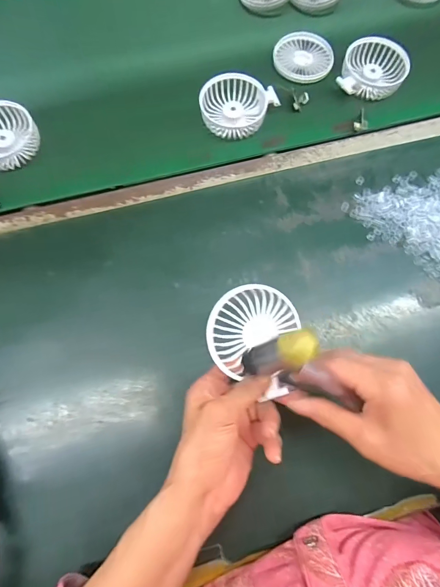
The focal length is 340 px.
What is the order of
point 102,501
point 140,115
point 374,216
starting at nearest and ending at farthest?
point 102,501 < point 374,216 < point 140,115

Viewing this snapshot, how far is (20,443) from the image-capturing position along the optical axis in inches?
13.91

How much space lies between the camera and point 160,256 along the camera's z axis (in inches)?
15.82

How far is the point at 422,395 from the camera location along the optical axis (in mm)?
232

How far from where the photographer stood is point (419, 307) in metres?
0.387

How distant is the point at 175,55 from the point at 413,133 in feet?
1.809

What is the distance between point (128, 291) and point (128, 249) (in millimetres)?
51

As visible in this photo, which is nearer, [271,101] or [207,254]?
[207,254]

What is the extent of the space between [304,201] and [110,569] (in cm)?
40.7

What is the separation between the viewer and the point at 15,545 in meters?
0.334

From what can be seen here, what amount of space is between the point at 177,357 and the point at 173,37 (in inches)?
27.32

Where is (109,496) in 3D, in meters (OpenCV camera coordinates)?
(-0.107, 0.199, 0.338)

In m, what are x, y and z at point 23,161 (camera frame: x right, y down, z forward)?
(-0.254, -0.173, 0.444)

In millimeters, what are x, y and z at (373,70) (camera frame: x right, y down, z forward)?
(223, -323, 469)

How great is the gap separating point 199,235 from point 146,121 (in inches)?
24.74

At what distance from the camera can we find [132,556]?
247 millimetres

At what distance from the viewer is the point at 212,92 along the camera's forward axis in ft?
1.497

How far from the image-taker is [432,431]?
0.736ft

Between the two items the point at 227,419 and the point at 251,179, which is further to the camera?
the point at 251,179

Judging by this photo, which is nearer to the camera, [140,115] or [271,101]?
[271,101]

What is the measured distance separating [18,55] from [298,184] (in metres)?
0.668

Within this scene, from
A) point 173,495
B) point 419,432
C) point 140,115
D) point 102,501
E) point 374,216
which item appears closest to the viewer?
point 419,432

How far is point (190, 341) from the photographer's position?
1.268 ft
